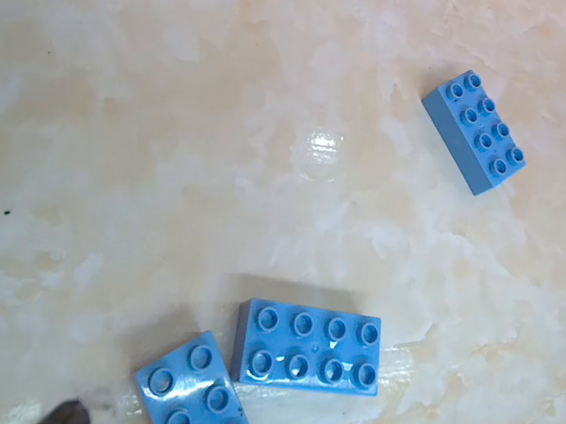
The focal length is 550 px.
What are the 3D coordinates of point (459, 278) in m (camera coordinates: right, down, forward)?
(0.100, 0.034, 0.306)

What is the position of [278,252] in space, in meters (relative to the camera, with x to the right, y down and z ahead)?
(-0.001, 0.017, 0.280)

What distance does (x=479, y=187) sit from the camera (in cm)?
31.4

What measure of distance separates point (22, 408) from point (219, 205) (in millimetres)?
104

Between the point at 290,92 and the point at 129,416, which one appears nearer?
the point at 129,416

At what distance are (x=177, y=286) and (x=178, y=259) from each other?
11mm

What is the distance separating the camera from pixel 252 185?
283 mm

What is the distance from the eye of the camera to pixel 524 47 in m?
0.36

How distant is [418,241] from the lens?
30.4 cm

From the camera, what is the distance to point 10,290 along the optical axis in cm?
24.5

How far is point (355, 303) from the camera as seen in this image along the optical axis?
28.6 cm

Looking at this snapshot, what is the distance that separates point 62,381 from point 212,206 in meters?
0.09

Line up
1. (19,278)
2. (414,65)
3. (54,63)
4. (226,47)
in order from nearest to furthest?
(19,278)
(54,63)
(226,47)
(414,65)

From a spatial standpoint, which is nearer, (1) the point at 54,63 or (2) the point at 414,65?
(1) the point at 54,63

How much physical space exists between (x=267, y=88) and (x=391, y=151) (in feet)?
0.26

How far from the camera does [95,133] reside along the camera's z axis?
26.7cm

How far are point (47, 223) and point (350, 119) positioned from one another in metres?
0.16

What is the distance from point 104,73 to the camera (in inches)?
10.77

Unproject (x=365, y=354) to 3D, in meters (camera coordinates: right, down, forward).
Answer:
(0.039, 0.059, 0.262)

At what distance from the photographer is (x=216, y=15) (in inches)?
11.69

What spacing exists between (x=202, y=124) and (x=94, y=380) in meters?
0.11

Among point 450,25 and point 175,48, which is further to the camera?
point 450,25

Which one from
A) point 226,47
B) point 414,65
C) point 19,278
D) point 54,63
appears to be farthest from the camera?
point 414,65
